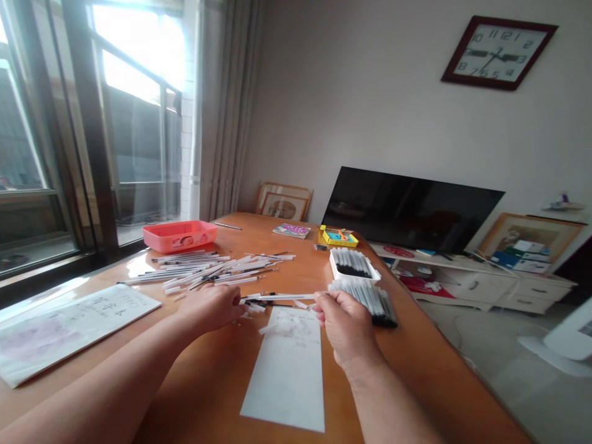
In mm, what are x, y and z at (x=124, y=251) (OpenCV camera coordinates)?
(-861, 197, 949)

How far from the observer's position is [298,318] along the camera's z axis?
393mm

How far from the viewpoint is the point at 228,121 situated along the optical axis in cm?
110.7

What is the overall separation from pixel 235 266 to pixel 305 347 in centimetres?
32.1

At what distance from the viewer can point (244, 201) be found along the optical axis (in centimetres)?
174.2

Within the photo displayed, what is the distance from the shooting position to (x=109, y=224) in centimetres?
84.9

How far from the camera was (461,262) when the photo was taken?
5.794 ft

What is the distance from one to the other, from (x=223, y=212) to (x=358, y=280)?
1.160 meters

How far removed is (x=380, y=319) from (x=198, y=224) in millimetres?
704

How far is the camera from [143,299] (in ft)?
1.248

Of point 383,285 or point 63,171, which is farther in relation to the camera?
point 63,171

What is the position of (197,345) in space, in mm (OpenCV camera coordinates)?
(-161, 266, 303)

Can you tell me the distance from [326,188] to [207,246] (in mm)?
1255

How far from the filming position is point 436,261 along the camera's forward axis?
172.2cm

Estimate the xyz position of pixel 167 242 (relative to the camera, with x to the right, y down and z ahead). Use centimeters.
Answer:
(-38.2, 8.1, 56.7)

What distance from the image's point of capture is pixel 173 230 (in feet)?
2.297

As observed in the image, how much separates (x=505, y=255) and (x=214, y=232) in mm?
2856

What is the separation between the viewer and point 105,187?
0.764m

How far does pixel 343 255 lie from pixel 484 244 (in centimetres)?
224.3
